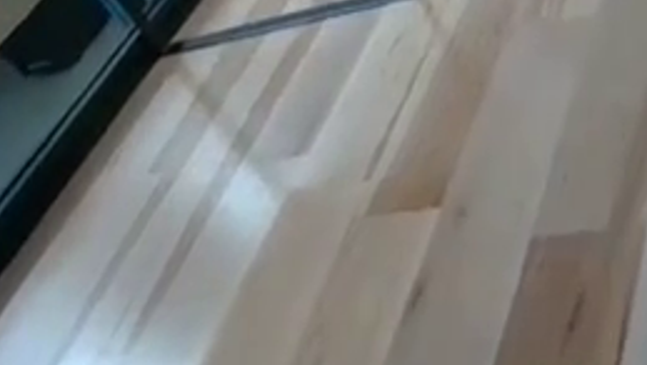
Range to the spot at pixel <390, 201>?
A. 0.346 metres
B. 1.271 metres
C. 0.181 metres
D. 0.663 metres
A
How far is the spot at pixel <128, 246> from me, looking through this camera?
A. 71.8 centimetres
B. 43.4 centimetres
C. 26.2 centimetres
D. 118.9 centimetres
B
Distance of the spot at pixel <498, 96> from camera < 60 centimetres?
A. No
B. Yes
B
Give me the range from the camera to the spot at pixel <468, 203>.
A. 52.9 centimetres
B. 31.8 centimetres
B
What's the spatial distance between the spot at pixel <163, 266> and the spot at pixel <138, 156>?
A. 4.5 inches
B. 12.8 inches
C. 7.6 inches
A
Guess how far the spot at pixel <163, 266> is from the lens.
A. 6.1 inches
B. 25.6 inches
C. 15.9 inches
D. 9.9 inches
C
